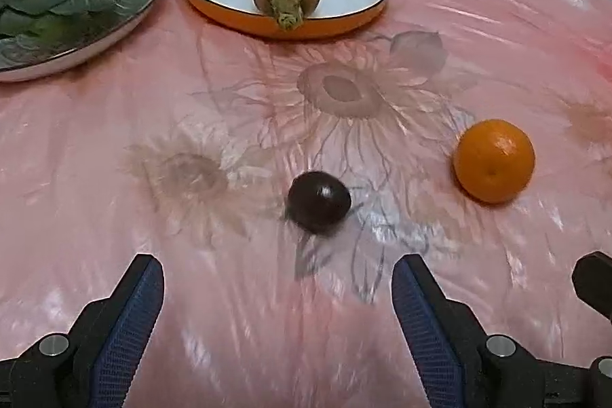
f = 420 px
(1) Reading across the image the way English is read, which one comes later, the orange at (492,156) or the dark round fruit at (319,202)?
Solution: The orange.
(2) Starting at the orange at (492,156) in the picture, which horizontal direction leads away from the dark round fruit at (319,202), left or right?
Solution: Right.
